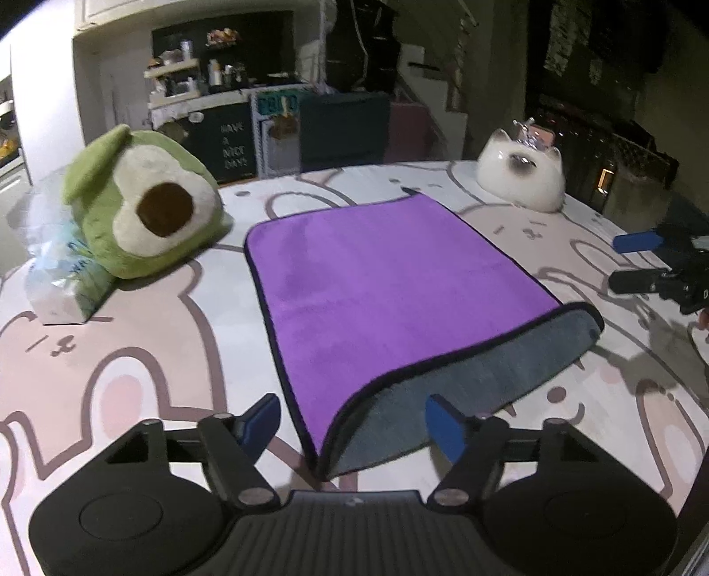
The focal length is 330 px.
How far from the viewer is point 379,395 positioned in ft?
0.60

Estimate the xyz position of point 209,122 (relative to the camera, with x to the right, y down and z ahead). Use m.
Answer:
(-0.844, -1.178, 1.545)

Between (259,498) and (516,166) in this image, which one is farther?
(516,166)

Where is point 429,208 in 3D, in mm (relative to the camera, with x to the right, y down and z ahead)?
(109, -166, 448)

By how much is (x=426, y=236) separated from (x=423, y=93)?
2.10 meters

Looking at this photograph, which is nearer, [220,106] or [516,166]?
[516,166]

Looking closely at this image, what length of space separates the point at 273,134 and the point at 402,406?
6.497ft

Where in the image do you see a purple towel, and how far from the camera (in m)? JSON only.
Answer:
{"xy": [377, 275], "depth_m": 0.324}

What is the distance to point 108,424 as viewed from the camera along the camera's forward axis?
0.19m

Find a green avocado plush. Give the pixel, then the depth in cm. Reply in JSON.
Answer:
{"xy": [146, 208], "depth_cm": 28.4}

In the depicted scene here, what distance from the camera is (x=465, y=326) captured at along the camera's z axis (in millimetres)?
278

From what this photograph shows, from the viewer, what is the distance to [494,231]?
0.42 metres

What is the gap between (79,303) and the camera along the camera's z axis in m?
0.25

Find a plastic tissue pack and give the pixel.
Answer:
[58, 275]

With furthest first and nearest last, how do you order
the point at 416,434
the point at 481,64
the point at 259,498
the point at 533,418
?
the point at 481,64 > the point at 533,418 > the point at 416,434 > the point at 259,498

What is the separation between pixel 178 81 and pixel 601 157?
3084 mm

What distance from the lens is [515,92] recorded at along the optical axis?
2.13m

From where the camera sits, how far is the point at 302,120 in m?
0.97

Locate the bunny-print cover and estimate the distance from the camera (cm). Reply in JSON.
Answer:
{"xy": [133, 355], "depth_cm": 24.4}

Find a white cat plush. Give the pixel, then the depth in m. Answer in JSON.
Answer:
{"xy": [523, 177], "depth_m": 0.473}

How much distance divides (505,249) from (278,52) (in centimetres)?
224.8

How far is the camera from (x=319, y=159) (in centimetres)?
111.7
